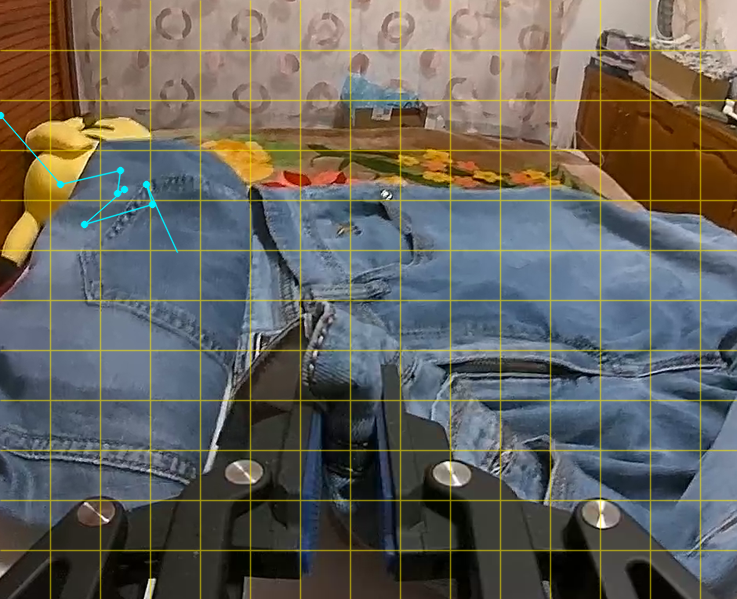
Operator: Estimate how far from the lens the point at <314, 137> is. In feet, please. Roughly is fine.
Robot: 4
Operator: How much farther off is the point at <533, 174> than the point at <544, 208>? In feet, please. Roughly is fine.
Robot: 3
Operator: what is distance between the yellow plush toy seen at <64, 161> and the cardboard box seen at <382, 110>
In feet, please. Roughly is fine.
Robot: 4
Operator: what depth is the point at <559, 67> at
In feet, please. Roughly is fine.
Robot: 6
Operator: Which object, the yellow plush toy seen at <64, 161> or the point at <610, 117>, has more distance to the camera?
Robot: point at <610, 117>
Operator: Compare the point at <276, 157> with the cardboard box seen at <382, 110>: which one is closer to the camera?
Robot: point at <276, 157>
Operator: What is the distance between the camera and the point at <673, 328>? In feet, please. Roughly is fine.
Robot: 1
